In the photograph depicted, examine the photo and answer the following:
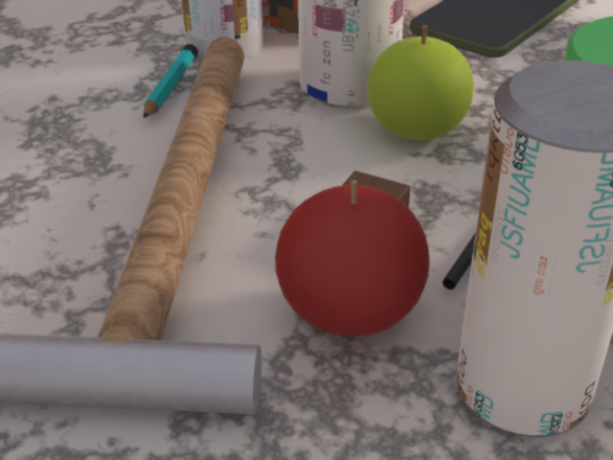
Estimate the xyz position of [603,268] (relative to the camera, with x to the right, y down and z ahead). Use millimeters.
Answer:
(95, 12, 273)

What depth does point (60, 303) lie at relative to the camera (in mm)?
389

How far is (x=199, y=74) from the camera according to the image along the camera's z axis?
1.703 ft

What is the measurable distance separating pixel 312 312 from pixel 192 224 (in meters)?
0.094

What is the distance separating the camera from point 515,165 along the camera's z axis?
0.856 feet

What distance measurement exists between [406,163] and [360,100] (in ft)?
0.203

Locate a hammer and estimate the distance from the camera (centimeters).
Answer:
(148, 292), 35.8 centimeters

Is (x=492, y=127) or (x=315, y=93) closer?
(x=492, y=127)

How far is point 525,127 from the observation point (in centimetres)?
25.3

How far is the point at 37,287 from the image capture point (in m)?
0.398

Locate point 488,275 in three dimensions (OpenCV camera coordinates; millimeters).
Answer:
(62, 16, 292)

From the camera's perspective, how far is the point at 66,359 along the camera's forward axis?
32.6cm

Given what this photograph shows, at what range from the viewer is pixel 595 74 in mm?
273

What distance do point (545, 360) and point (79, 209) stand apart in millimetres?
258

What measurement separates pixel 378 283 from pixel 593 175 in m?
0.107

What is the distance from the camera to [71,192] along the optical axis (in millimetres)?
460

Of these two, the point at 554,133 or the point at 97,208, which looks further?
the point at 97,208
